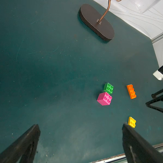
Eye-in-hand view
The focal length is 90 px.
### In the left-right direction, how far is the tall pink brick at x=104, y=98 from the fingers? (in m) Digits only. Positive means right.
0.077

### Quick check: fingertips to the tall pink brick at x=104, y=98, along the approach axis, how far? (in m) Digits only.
0.189

